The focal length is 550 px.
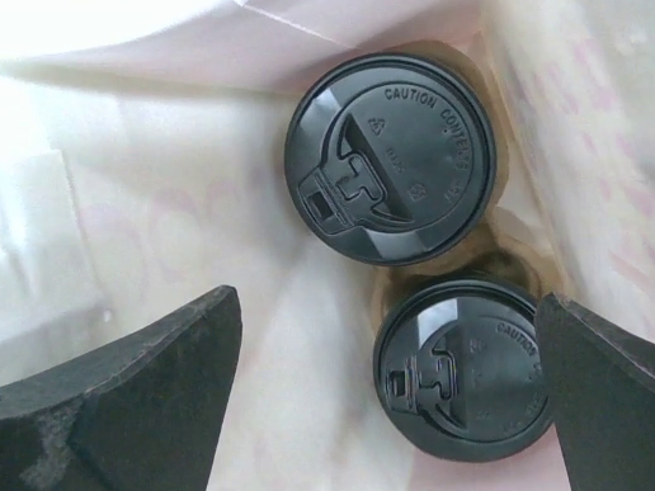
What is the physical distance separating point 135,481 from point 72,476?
0.02m

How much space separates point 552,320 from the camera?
0.13 metres

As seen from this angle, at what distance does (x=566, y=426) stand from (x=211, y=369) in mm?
81

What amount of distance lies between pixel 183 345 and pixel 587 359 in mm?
80

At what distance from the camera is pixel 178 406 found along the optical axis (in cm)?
11.2

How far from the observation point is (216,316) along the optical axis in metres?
0.13

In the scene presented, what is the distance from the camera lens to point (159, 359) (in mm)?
103

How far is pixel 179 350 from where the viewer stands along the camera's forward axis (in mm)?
112

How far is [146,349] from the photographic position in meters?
0.10

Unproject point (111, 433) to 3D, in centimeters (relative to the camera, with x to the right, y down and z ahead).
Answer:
(-3.2, 2.8, 8.7)

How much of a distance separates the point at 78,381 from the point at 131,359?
0.01 m

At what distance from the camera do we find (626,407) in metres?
0.09

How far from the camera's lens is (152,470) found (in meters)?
0.10

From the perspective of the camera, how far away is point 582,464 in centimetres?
10.7

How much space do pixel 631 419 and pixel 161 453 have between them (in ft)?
0.27

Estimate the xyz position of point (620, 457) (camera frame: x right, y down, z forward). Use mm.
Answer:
(50, 37, 89)

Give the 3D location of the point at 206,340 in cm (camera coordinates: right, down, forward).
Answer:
(-2.6, 2.1, 12.7)
